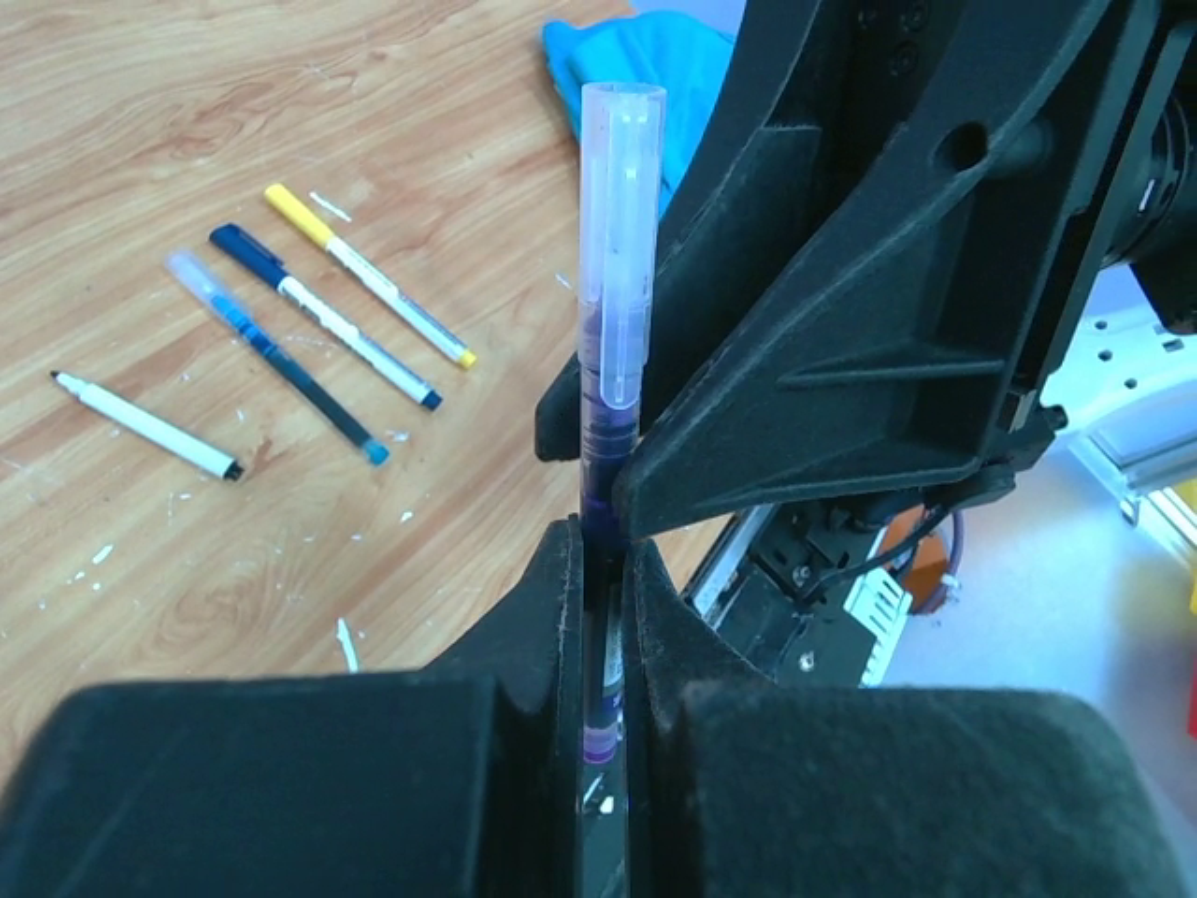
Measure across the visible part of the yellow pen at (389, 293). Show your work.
True size ≈ 14.3 cm
Edges: (268, 187), (472, 366)
Size in the image = √((472 - 268)² + (366 - 187)²) = 271 px
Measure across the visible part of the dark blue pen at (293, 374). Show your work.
True size ≈ 14.6 cm
Edges: (172, 253), (381, 462)
Size in the image = √((381 - 172)² + (462 - 253)²) = 296 px
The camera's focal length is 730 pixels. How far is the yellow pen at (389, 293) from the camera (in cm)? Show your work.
Depth = focal length × true size / size in the image = 730 × 14.3 / 271 = 38.5 cm
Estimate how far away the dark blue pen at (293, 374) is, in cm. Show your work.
Depth = focal length × true size / size in the image = 730 × 14.6 / 296 = 36.0 cm
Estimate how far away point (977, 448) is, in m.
0.146
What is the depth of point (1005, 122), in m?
0.108
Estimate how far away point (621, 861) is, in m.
0.071
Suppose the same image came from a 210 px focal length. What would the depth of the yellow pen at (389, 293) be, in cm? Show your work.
Depth = focal length × true size / size in the image = 210 × 14.3 / 271 = 11.1 cm
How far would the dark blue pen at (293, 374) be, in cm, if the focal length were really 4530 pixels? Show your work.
Depth = focal length × true size / size in the image = 4530 × 14.6 / 296 = 223.4 cm
